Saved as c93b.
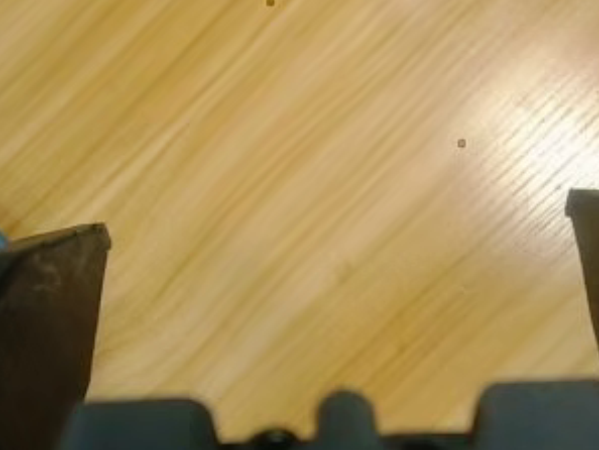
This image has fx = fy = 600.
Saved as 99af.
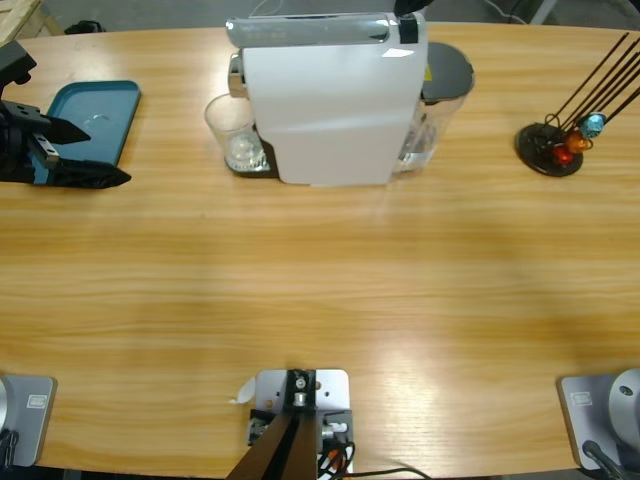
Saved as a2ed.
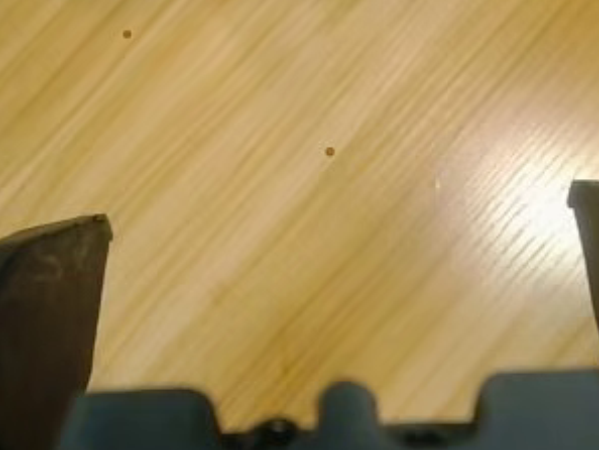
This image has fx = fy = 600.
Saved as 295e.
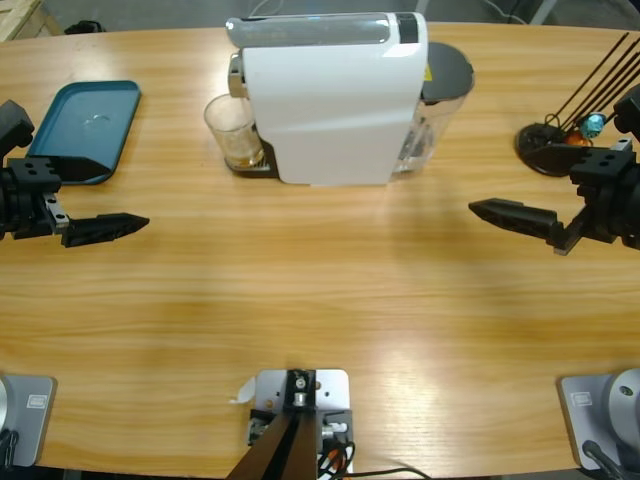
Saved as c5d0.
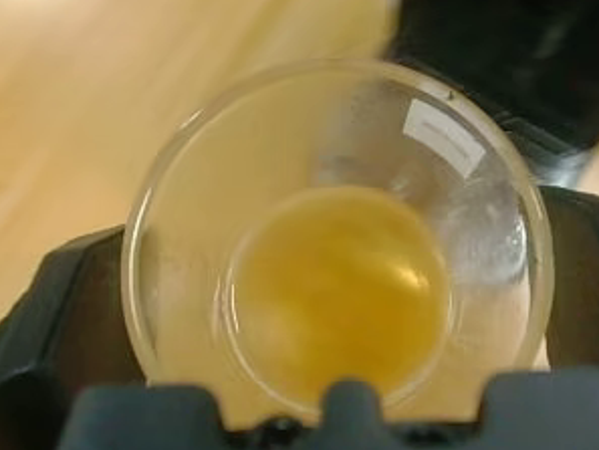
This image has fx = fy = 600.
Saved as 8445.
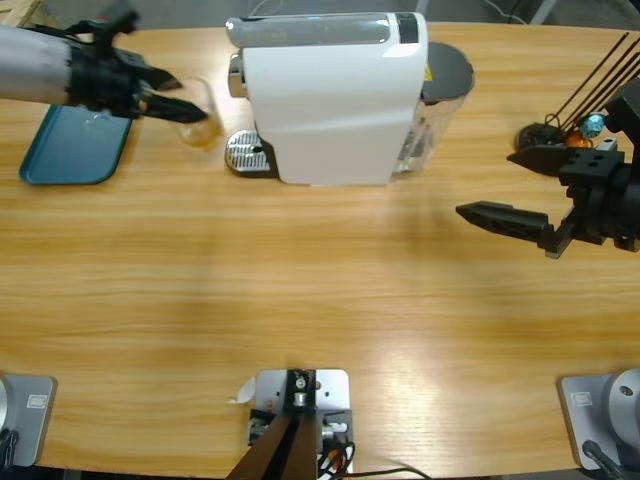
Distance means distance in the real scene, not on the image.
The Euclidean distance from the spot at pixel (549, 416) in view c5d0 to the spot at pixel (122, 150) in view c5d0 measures 22 cm.
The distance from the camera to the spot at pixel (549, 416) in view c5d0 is 5 cm.
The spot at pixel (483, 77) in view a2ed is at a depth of 25 cm.
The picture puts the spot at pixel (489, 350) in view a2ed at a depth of 23 cm.
